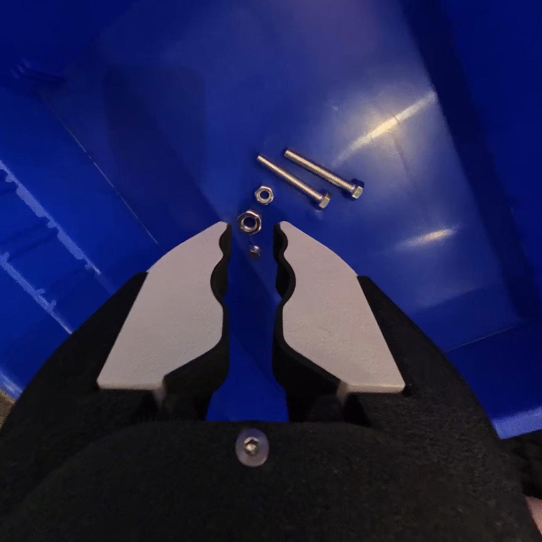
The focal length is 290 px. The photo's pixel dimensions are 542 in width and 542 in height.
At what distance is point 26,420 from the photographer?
0.056m

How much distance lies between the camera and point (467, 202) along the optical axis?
161 millimetres

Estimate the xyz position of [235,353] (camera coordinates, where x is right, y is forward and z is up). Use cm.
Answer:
(-2.5, 20.4, -5.5)

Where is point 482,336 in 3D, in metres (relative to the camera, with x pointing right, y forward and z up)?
(0.136, 0.200, -0.041)

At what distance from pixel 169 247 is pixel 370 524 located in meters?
0.161

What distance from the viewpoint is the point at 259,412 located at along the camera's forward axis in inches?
7.86

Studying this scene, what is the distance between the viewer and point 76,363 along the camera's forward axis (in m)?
0.066

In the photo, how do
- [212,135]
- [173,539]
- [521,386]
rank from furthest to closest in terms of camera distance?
1. [521,386]
2. [212,135]
3. [173,539]

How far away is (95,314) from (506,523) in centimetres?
9.2

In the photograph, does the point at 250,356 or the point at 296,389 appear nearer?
the point at 296,389

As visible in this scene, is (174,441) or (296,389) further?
(296,389)

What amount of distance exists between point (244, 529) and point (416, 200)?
0.532 feet

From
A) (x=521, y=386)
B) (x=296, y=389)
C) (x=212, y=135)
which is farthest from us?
(x=521, y=386)

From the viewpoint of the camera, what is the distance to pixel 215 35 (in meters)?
0.125

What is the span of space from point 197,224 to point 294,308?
0.352 ft

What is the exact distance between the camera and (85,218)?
13.6 cm

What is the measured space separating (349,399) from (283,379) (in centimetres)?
1.8

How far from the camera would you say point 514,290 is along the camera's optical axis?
18.4cm

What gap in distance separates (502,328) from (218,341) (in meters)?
0.203

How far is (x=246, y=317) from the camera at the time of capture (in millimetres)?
201

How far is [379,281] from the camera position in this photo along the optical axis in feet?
0.608

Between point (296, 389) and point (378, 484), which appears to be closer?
point (378, 484)

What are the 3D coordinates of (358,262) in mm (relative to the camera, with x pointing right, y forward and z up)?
(52, 180, 6)
